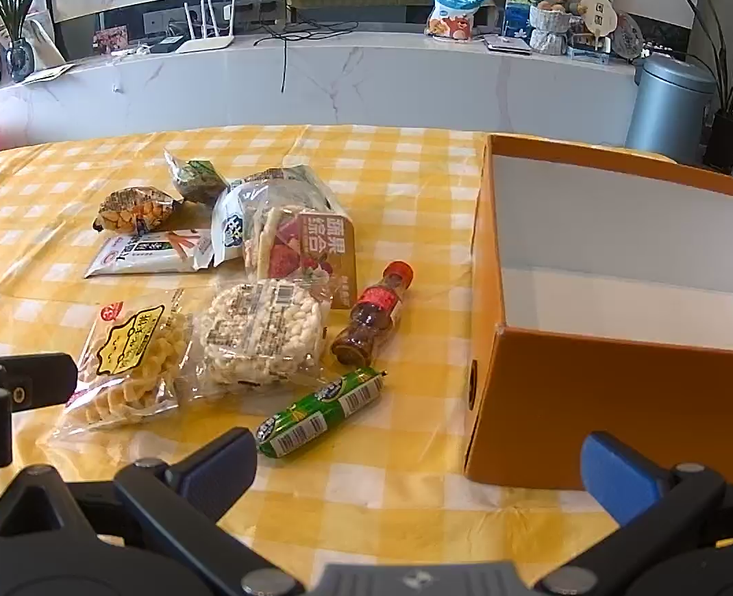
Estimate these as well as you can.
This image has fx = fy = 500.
What's the distance from my viewpoint to the spot at [324, 134]?
=> ~63.9 centimetres
Compare the depth of the spot at [673, 460] and the spot at [229, 292]; which is closer to the camera?
=> the spot at [673, 460]
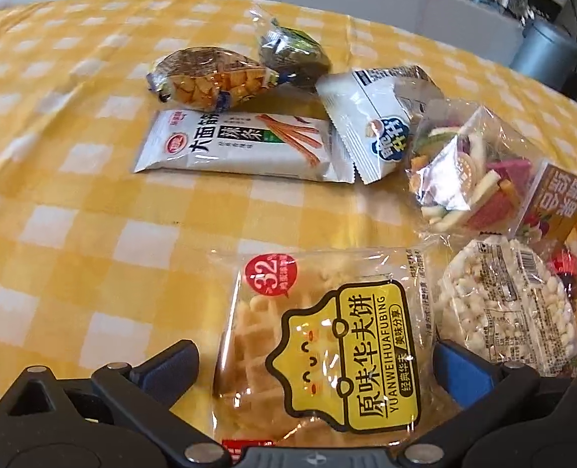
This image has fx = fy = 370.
What's the distance from my viewpoint to the spot at [428, 46]?
=> ~41.8 centimetres
Compare the depth of the spot at [264, 137] and the spot at [136, 62]; which is closer to the camera?
=> the spot at [264, 137]
